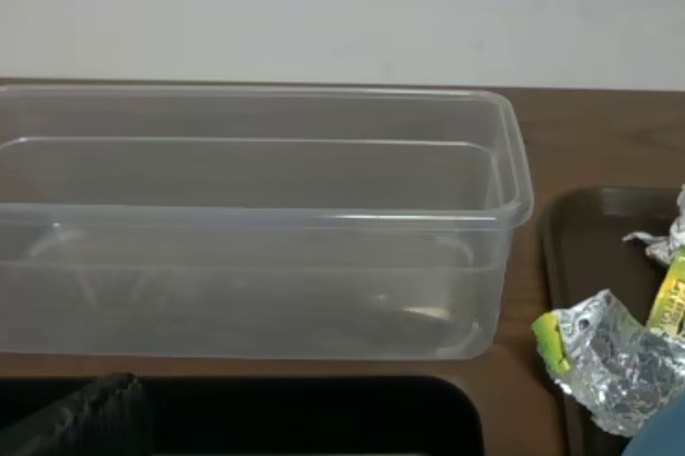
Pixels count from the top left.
Input: Follow the gripper's pointing line: does it get within 2 inches of the tub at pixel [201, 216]?
Output: no
Input: The tub — how far ahead of the fingertips along the approach axis in inches?
Output: 6.2 inches
